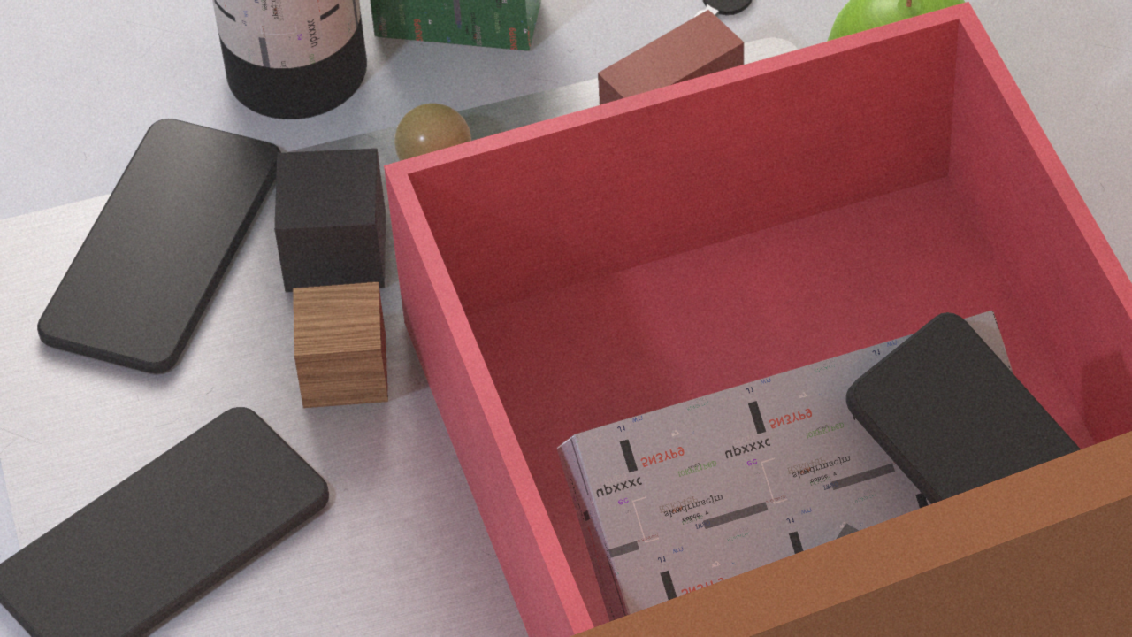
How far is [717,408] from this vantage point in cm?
150.7

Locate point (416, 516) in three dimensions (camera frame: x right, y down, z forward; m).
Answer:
(-0.072, 0.095, 1.634)

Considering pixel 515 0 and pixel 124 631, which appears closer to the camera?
pixel 124 631

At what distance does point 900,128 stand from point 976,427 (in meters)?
0.26

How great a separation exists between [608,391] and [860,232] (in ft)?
0.53

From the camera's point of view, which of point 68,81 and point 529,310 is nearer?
point 529,310

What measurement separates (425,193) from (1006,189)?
0.28m

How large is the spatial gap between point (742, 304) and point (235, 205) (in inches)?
10.56

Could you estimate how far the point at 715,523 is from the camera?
1500 millimetres

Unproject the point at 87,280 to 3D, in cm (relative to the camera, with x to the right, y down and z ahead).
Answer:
(-24.3, -2.0, 172.5)

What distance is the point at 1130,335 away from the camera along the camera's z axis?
5.068 ft

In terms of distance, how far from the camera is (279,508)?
1.63 meters

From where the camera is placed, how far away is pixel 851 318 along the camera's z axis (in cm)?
169.4

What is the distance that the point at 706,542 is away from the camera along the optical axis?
4.915 ft

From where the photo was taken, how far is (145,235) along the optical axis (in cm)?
174.2

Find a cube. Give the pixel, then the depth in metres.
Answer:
(330, 218), 1.688 metres

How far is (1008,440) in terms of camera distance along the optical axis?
1500 millimetres

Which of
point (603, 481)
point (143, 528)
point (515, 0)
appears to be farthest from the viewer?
point (515, 0)

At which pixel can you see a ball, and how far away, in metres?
(430, 130), 1.738 metres
